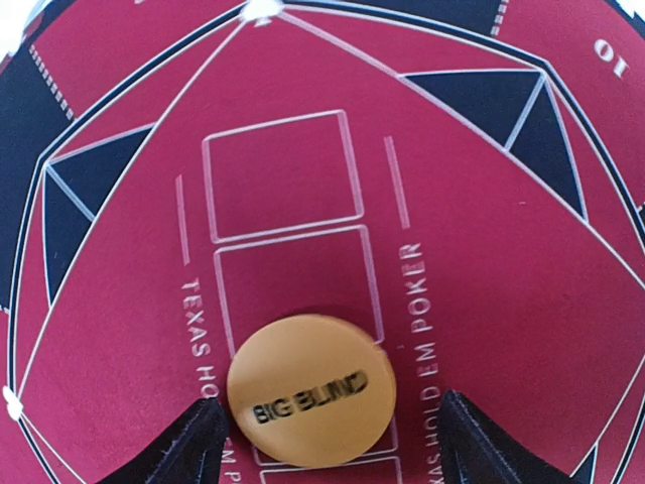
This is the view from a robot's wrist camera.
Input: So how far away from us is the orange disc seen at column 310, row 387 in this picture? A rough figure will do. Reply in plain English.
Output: Its depth is about 9 centimetres.
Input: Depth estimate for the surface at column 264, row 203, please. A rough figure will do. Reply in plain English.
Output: It's roughly 10 centimetres from the lens.
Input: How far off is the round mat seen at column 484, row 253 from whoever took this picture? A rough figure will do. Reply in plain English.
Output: The depth is 10 centimetres.
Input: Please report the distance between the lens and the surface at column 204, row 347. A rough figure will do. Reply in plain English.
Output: 10 centimetres.
